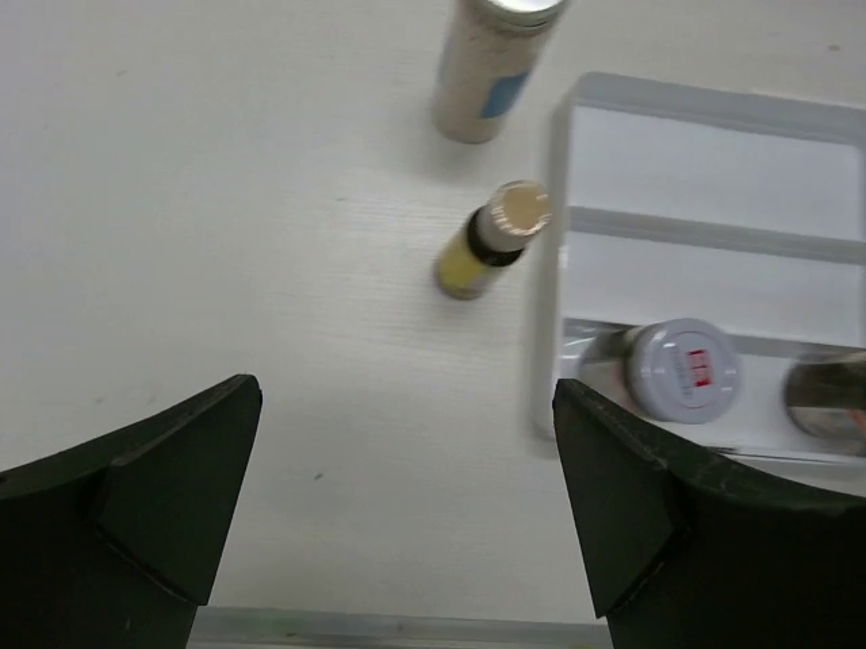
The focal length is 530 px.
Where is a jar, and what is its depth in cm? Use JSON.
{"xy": [497, 37], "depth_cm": 27.8}
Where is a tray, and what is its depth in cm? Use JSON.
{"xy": [708, 203], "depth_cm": 41.8}
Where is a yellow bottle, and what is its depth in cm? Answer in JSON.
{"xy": [494, 235], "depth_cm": 25.8}
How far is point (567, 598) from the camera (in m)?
0.383
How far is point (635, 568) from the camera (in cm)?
9.2
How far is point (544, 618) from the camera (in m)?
0.380
